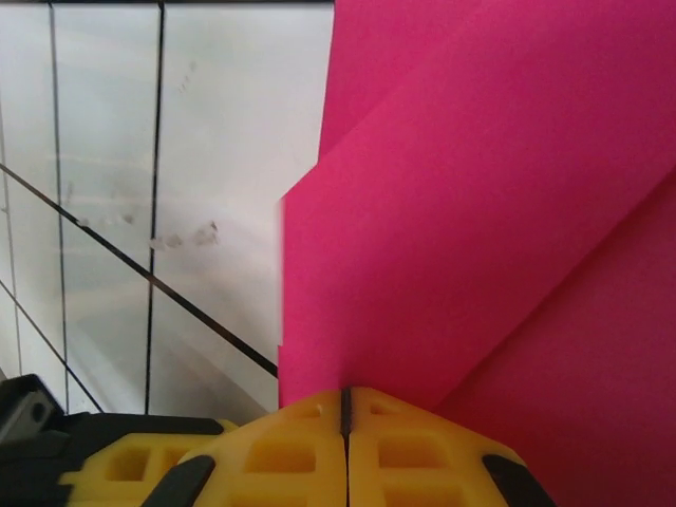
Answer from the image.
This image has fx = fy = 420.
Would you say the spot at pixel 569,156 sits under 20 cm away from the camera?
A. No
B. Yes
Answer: B. Yes
